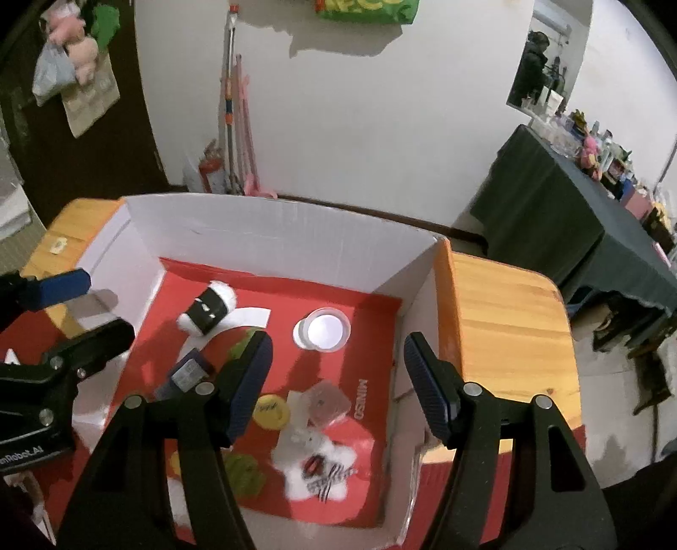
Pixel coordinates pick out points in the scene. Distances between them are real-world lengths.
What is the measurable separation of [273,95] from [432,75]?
656mm

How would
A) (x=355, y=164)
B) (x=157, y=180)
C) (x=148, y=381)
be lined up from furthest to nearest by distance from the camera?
(x=157, y=180) > (x=355, y=164) > (x=148, y=381)

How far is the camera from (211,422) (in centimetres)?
6.1

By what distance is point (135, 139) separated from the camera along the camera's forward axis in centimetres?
95.6

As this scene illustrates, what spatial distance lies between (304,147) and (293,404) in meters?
1.138

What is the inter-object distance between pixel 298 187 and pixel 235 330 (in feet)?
3.842

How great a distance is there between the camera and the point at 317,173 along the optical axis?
3.959 feet

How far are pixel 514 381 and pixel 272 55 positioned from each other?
120.2cm

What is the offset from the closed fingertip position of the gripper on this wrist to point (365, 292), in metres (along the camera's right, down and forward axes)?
(0.023, -0.018, 0.086)

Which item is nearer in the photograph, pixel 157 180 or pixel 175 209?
pixel 175 209

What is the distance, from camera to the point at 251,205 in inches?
6.62

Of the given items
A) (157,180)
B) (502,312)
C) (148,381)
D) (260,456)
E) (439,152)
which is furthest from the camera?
(157,180)

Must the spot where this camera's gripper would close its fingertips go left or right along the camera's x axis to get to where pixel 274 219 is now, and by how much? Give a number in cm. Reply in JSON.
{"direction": "left", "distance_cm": 4.4}

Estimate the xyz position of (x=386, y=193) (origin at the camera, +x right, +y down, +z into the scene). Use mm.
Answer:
(246, -377, 1237)

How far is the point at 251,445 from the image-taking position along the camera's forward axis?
16.8 cm

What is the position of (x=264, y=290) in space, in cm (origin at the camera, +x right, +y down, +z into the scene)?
(-6.8, 1.9, 24.0)

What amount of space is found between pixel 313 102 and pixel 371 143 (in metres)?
0.306

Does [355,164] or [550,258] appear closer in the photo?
[550,258]

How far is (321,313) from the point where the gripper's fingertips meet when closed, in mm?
110

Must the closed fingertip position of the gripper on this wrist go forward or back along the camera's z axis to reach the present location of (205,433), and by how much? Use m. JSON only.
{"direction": "back", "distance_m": 0.076}

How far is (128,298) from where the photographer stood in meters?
0.202

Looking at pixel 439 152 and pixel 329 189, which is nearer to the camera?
pixel 439 152

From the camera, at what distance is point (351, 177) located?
1.195 metres

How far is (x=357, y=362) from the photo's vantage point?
0.219m

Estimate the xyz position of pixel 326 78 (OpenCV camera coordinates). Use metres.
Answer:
(-0.038, -0.755, 0.827)

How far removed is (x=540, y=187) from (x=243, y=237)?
37.53 inches

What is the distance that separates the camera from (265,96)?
91.4 cm
